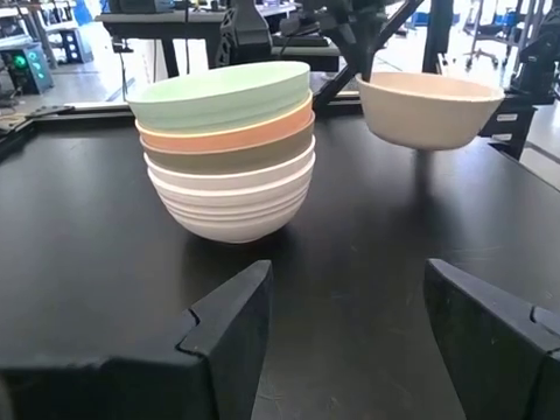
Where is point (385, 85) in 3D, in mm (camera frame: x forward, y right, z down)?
(513, 147, -173)

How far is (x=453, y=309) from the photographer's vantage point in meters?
0.084

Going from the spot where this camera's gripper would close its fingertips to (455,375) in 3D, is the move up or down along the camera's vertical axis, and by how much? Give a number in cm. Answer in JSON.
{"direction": "down", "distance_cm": 1.9}

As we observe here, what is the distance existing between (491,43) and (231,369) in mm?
5947

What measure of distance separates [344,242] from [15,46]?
527.1cm

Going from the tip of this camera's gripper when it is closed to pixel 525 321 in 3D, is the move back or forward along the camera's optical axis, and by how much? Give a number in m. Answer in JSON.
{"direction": "back", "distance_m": 0.044}

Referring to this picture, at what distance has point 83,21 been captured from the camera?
5.546 meters

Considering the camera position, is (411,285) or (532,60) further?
(532,60)

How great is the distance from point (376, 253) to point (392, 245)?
0.071ft

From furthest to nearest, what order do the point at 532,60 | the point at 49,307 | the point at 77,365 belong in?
1. the point at 532,60
2. the point at 49,307
3. the point at 77,365

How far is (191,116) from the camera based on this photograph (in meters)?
0.274

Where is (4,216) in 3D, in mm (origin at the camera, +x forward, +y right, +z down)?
(445, -304, 7)

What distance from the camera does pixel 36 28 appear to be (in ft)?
16.274

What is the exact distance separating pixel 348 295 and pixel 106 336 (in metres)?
0.185

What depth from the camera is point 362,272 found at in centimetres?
32.8

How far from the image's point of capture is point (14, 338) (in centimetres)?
29.2

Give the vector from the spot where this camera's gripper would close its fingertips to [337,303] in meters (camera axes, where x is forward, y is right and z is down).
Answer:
(0.190, 0.026, 0.055)

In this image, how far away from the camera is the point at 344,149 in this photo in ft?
1.857

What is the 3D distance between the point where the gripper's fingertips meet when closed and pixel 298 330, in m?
0.184

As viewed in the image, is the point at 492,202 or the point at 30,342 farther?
the point at 492,202

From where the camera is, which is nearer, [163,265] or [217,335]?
[217,335]

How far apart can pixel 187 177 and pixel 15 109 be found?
4.742 m

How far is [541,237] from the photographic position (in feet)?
1.164

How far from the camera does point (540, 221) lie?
37.9 cm

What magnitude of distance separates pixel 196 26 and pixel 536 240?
1095 mm

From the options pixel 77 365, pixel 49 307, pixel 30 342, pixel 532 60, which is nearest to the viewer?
pixel 77 365

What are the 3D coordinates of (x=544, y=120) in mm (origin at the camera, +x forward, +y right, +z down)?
(3250, 2440, -827)
